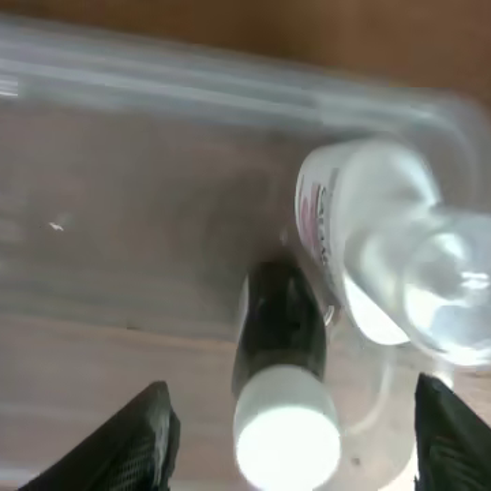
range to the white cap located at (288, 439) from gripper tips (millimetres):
32
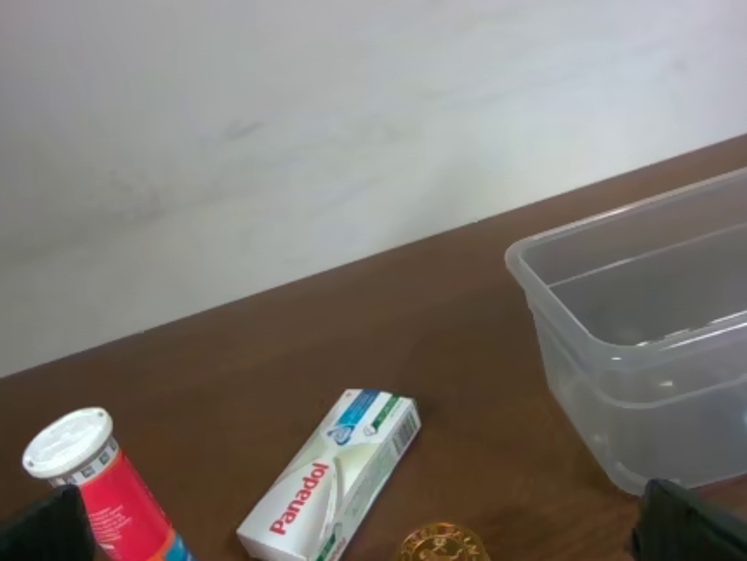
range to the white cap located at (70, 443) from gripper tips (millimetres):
150
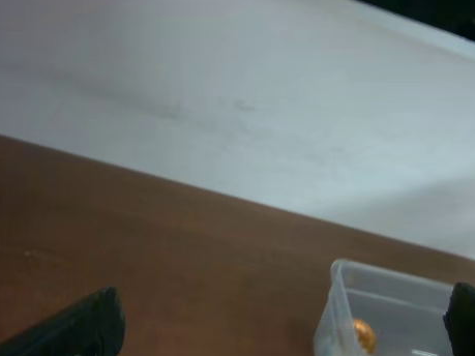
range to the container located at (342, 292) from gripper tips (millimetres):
236
